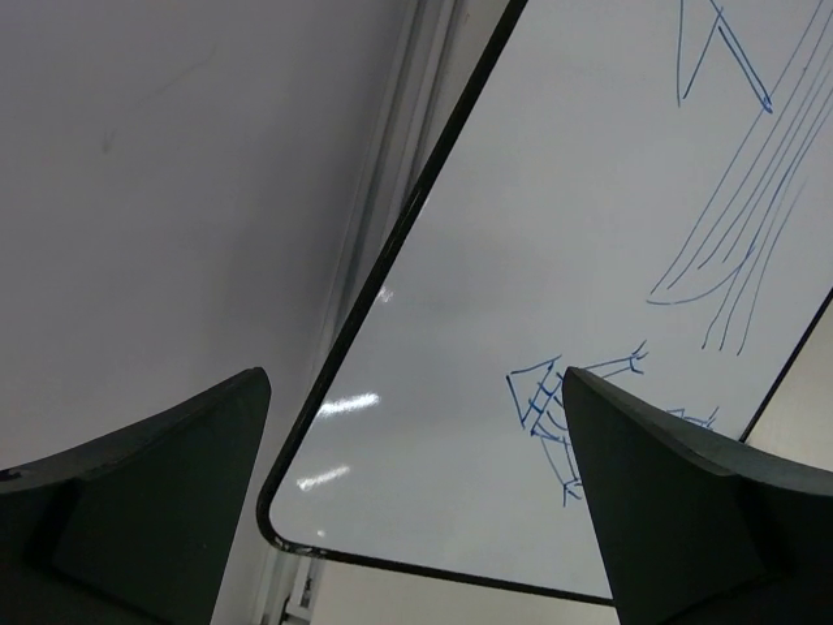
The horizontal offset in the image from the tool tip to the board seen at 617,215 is 10.0 cm right.
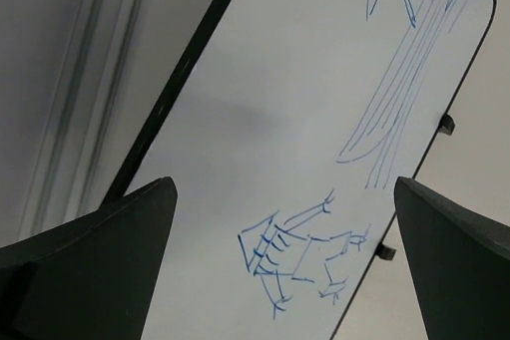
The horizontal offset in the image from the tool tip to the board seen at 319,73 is 2.1 cm right.
